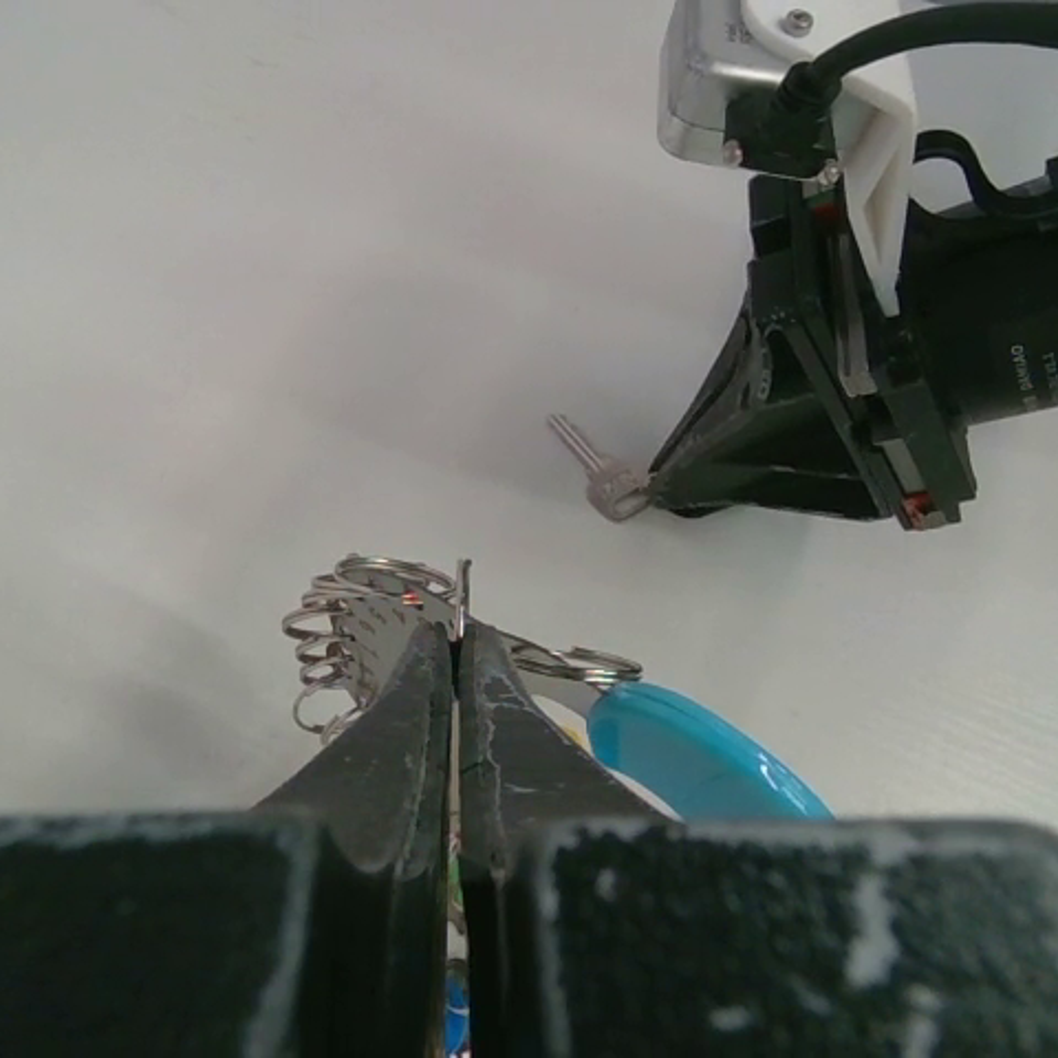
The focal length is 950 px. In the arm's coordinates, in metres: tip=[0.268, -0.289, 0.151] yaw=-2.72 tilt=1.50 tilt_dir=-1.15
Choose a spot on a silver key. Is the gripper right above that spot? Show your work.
Silver key: at (616, 483)
Spot straight below the gripper: (447, 891)
Error right in the picture ~ 0.059 m
Error up in the picture ~ 0.140 m
Picture right, in the arm's axes = (cos(yaw), sin(yaw)) = (cos(-2.72), sin(-2.72)) = (-0.912, -0.409)
Picture up, in the arm's axes = (-sin(yaw), cos(yaw)) = (0.409, -0.912)
Move = error right * picture right + error up * picture up = 0.059 * (-0.912, -0.409) + 0.140 * (0.409, -0.912) = (0.003, -0.152) m
Target = tip + move = (0.268, -0.289) + (0.003, -0.152) = (0.271, -0.441) m
Length of the move = sqrt(0.003**2 + (-0.152)**2) = 0.152 m
Lined up (within 0.02 m)? 0.152 >= 0.02, so no
